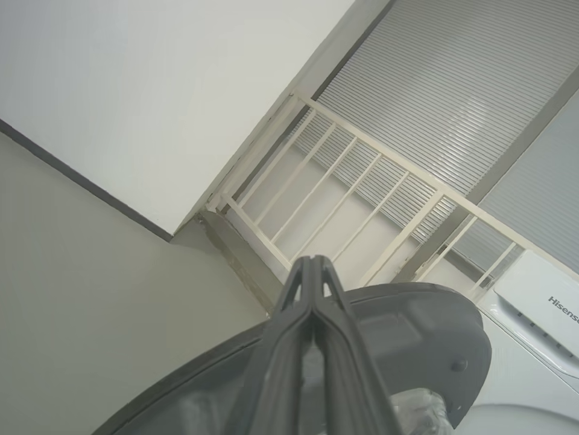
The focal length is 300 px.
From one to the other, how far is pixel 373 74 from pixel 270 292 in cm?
129.5

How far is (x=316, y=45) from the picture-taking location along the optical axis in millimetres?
1142

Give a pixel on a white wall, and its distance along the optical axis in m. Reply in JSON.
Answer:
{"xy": [116, 90], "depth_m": 1.224}

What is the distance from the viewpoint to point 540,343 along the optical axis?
37.4 centimetres

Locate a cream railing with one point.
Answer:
[356, 181]

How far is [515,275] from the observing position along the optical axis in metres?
0.413

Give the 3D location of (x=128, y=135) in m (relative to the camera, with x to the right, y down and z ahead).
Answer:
(-0.675, -0.346, 1.292)

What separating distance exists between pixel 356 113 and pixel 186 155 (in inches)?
35.82

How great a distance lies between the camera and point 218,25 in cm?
113.0

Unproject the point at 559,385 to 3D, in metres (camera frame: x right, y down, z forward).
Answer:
(0.361, 0.227, 0.352)

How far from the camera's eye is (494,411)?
0.391 metres

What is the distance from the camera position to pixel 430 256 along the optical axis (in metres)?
1.260

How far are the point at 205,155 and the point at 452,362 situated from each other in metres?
1.269

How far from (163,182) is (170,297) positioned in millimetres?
517

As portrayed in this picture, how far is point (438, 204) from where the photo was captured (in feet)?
4.174

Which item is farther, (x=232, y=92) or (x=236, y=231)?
(x=236, y=231)

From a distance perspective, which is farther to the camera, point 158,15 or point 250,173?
point 250,173

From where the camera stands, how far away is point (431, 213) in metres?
1.282

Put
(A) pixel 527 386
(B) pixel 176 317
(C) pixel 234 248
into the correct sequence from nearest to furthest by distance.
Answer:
(A) pixel 527 386 → (B) pixel 176 317 → (C) pixel 234 248
